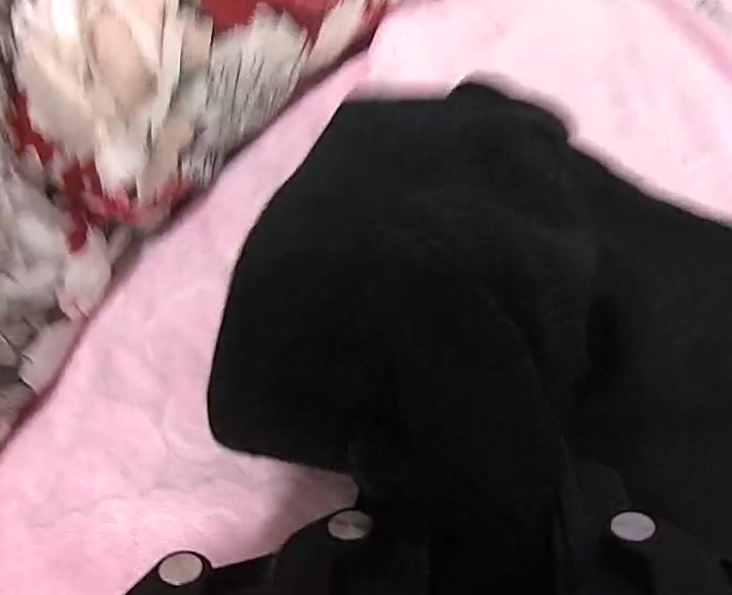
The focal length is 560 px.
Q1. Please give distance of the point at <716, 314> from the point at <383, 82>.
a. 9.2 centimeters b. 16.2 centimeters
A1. b.

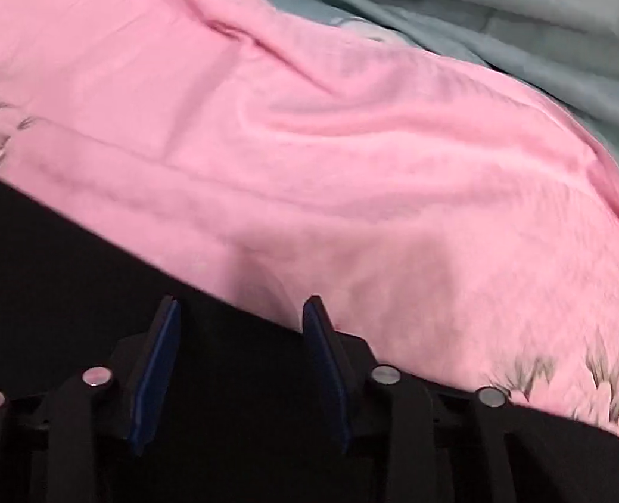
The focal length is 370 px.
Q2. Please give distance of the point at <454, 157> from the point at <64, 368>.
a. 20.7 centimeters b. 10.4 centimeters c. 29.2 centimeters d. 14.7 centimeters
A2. a.

